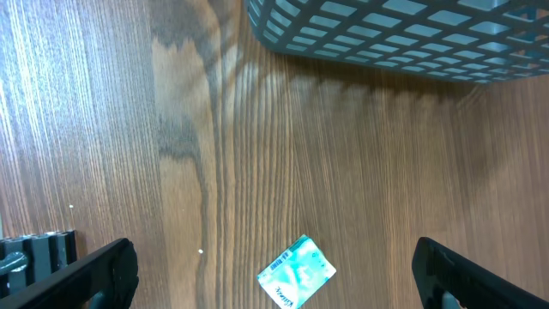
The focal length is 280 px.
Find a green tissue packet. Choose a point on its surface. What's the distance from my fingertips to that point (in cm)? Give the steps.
Where the fingertips would meet: pixel (272, 253), depth: about 9.5 cm
Green tissue packet: pixel (295, 270), depth: about 30.7 cm
Ahead = object depth - fingertip depth = 30.7 - 9.5 = 21.2 cm
Right of the fingertips: about 2.3 cm
Down from the fingertips: about 9.4 cm
Straight-line distance = sqrt(ahead^2 + right^2 + down^2) = sqrt(21.2^2 + 2.3^2 + 9.4^2) = 23.3 cm
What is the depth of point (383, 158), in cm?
36.7
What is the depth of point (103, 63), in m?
0.284
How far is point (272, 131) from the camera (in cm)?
32.9
